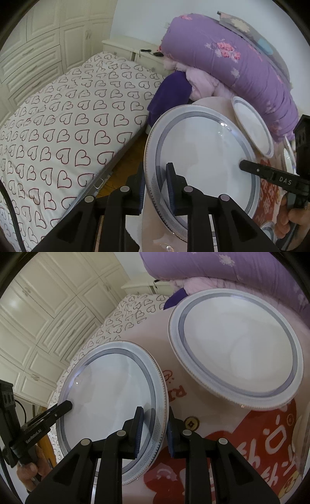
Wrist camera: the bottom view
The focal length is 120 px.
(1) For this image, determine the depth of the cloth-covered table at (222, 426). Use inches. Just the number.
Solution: 4
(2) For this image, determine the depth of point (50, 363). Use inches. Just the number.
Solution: 45
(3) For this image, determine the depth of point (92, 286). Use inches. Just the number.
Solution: 40
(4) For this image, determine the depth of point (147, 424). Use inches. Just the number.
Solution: 4
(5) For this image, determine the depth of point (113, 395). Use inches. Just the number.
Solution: 6
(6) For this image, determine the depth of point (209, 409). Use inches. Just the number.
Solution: 4
